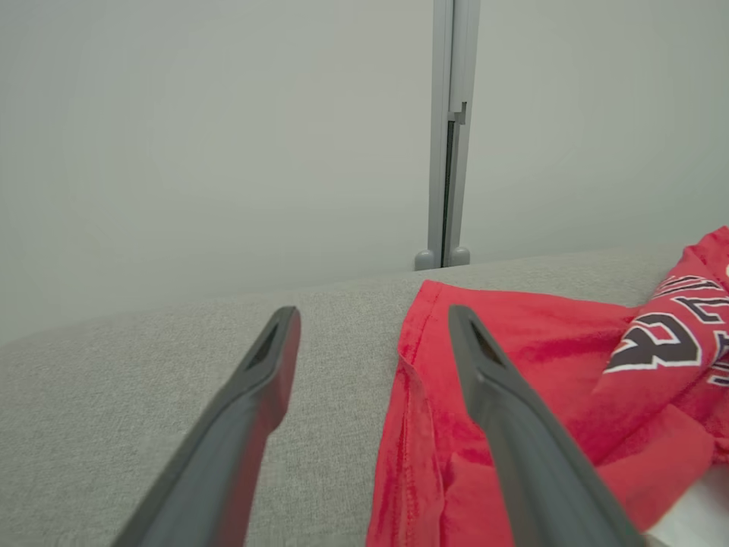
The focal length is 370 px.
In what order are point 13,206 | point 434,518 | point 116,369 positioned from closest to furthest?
point 434,518 < point 116,369 < point 13,206

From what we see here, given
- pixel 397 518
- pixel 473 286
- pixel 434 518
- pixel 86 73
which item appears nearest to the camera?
pixel 434 518

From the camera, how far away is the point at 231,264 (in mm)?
702

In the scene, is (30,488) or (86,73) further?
(86,73)

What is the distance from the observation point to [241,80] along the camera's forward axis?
1.872 feet

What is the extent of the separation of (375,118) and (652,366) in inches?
21.64

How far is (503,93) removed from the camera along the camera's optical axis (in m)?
0.620

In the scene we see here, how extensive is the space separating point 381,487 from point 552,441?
141 mm

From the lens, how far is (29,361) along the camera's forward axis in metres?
0.324

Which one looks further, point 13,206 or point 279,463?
point 13,206

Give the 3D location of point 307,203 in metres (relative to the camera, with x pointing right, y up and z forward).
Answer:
(-0.100, 0.122, 0.669)

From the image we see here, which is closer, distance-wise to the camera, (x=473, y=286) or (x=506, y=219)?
(x=473, y=286)

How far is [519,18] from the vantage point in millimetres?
571

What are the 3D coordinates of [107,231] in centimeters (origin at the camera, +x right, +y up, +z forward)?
(-43.5, 7.1, 64.5)

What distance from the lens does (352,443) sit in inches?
8.14

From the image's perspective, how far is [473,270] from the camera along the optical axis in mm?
400

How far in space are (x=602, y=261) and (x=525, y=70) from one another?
387 mm

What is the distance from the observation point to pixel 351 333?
0.994 feet

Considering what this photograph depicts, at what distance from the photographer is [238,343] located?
1.004 feet

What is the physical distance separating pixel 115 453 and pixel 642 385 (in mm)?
289

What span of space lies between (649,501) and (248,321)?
0.303 meters

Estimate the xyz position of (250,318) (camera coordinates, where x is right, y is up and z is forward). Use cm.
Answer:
(-10.4, -4.2, 34.6)

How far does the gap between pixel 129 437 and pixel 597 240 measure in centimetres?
86.5
